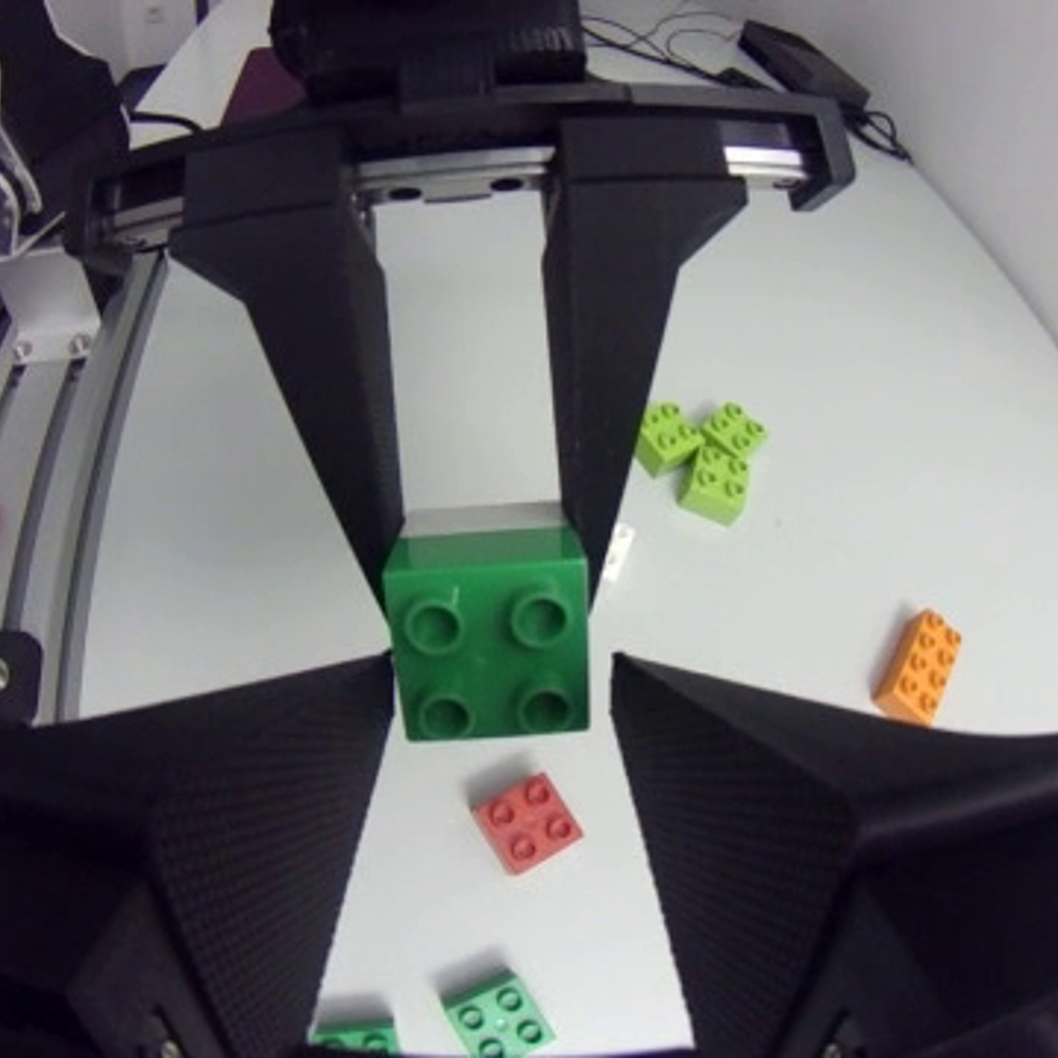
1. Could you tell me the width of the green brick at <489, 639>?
3.8 centimetres
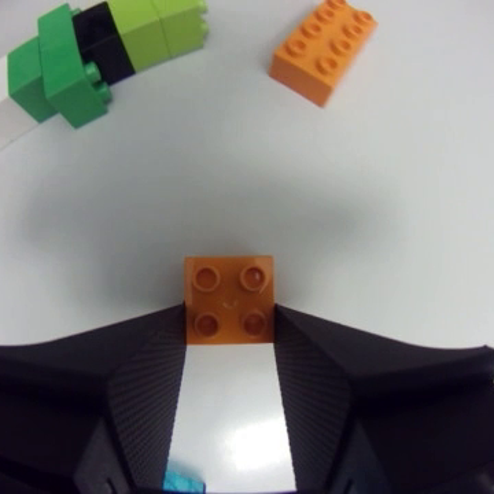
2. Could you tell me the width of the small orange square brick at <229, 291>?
3.2 centimetres
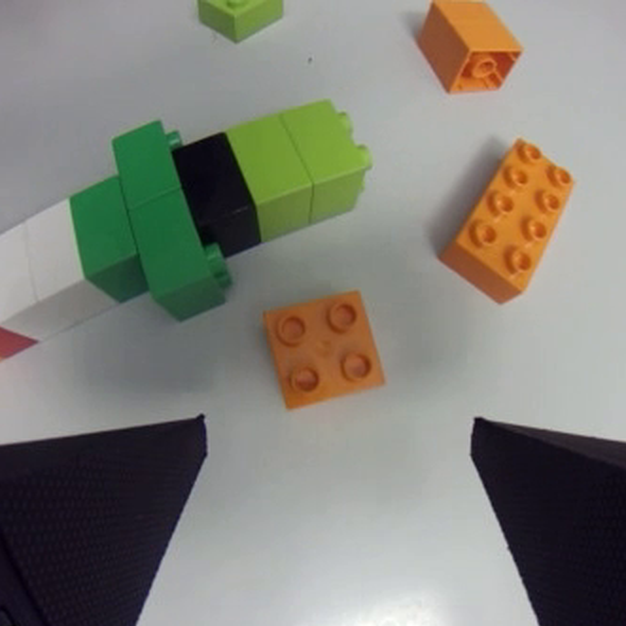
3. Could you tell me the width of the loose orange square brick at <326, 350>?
3.2 centimetres
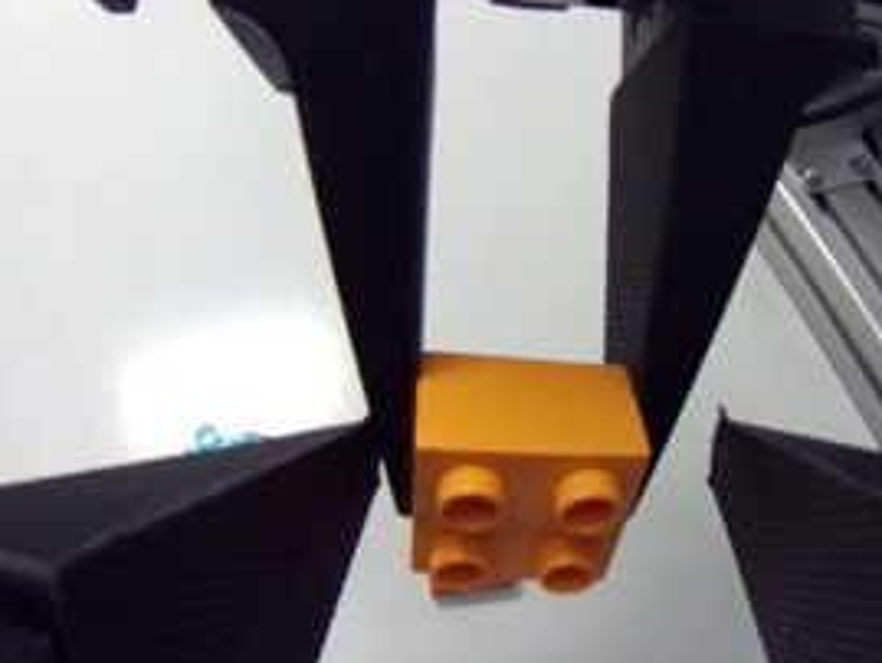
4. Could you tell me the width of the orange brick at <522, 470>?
3.1 centimetres
